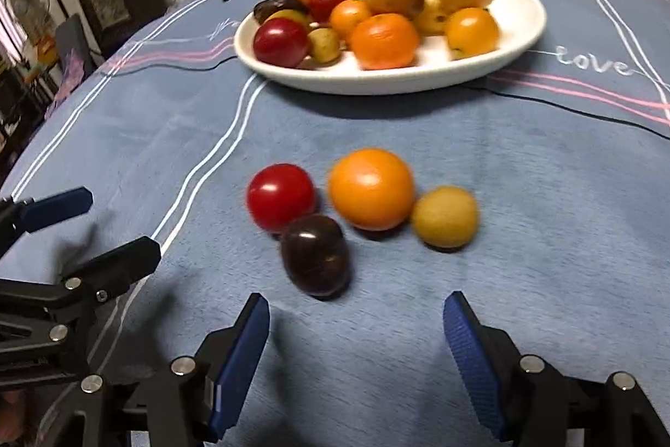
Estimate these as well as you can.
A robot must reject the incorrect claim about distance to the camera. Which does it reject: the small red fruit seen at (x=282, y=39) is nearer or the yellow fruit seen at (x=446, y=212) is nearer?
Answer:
the small red fruit is nearer
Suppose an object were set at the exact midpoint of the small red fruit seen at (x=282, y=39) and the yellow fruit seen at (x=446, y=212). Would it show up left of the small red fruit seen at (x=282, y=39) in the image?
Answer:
no
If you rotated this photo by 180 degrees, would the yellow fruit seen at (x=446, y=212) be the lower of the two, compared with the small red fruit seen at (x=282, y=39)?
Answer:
no
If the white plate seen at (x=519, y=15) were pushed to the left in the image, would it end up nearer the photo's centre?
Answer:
yes
